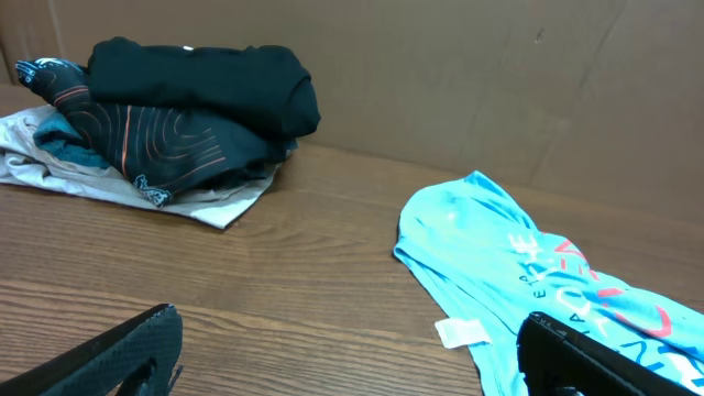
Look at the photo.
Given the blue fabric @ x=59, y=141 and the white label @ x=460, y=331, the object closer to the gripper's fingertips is the white label.
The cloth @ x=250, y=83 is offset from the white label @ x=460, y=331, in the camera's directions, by 20.8 centimetres to the left, 24.5 centimetres up and 6.4 centimetres forward.
